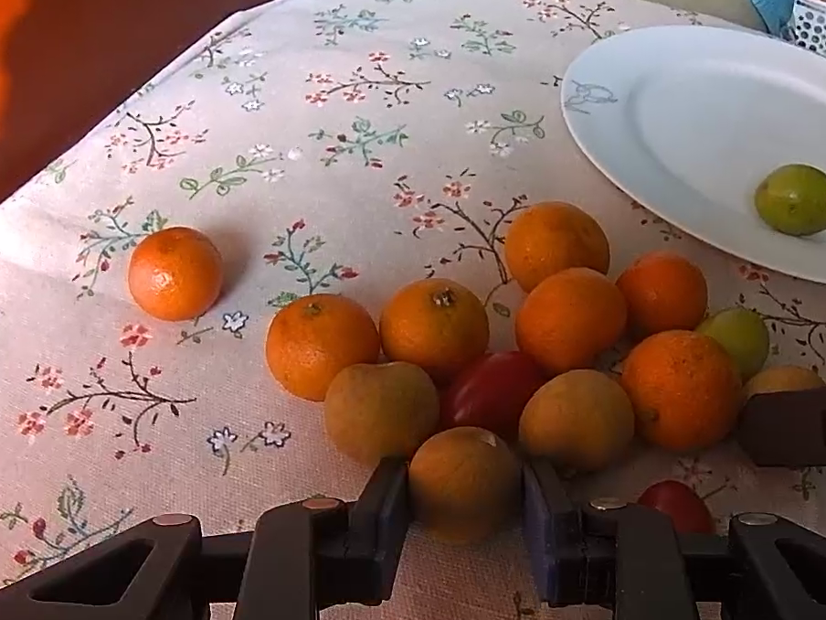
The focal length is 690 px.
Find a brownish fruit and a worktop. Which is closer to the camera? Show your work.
Brownish fruit: pixel (464, 484), depth ≈ 14.0 cm
Worktop: pixel (12, 411), depth ≈ 17.9 cm
Compare the depths: 14.0 < 17.9
Closer to the camera: brownish fruit
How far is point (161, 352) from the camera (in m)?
0.20
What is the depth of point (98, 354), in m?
0.20
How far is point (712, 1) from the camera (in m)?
0.38
